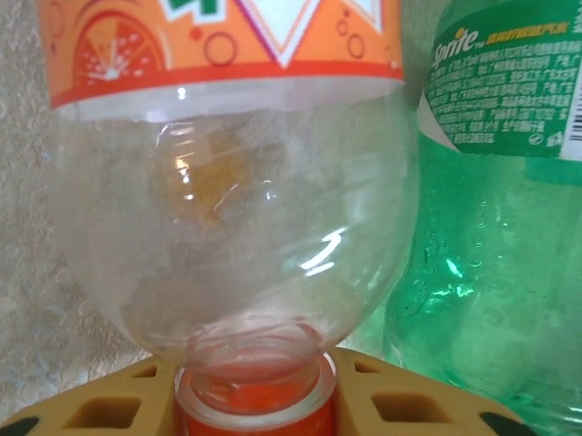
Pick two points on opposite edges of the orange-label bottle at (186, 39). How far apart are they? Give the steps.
Actual span ≈ 5.0 cm
Endpoints: (43, 44), (399, 32)
Span in pixels = √((399 - 43)² + (44 - 32)²) = 356 px
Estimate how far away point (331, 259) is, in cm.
6.2
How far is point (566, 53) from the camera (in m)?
0.072
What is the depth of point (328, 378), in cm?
7.5
